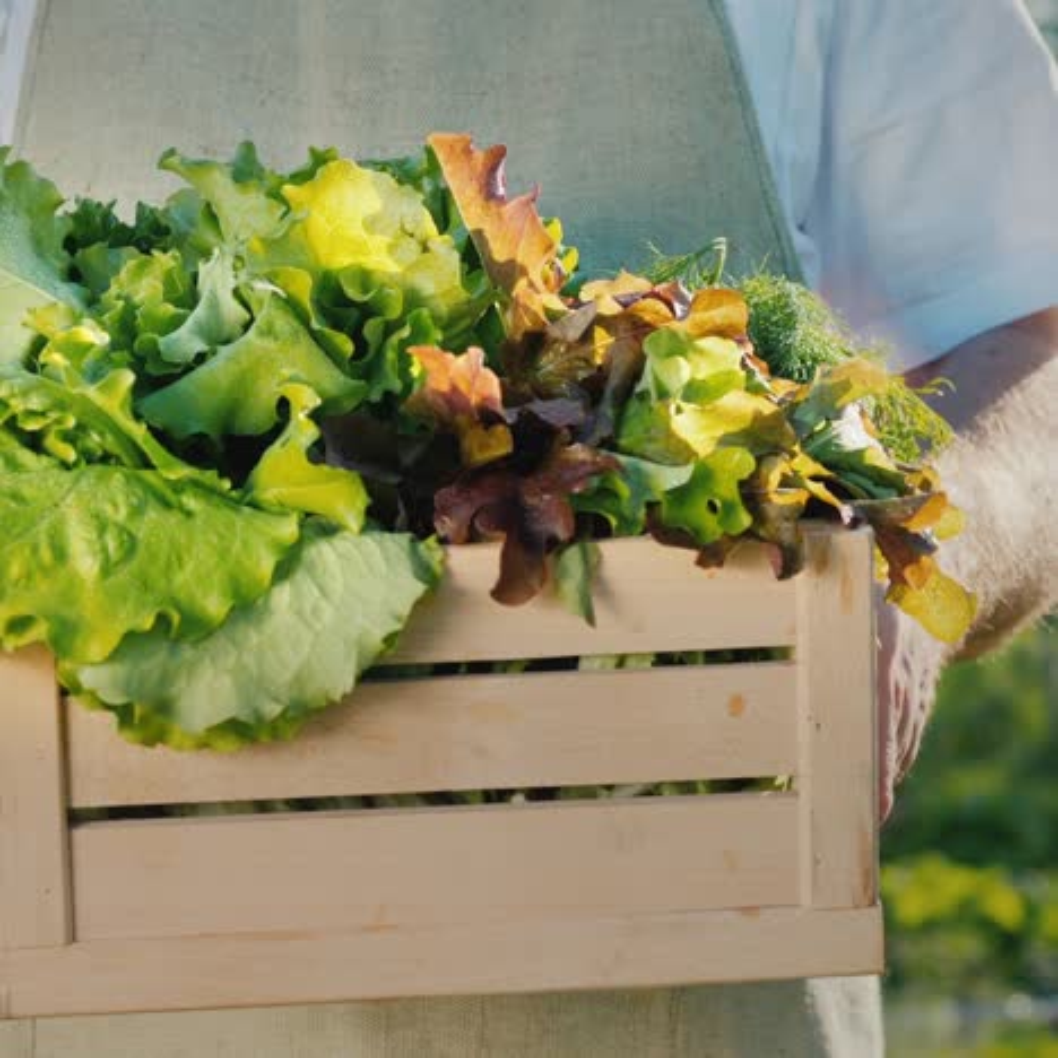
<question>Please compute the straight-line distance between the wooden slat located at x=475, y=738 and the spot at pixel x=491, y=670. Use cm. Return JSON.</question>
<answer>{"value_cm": 3.9}</answer>
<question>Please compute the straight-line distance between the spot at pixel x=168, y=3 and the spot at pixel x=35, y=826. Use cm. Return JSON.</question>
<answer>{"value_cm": 63.4}</answer>
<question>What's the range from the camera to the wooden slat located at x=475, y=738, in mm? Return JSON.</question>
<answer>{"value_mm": 1289}</answer>
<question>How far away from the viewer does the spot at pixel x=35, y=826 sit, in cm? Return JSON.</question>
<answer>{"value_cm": 128.4}</answer>
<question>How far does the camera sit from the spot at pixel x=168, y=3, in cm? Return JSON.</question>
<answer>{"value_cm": 174.7}</answer>
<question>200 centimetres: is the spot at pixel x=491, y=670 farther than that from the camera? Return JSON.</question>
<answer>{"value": false}</answer>
